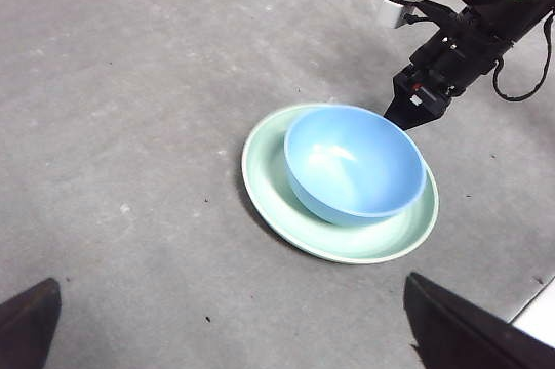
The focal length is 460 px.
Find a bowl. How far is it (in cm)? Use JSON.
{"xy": [355, 168], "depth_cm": 50.6}
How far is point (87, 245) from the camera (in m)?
0.42
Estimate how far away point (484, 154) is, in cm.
55.2
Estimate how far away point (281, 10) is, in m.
0.70
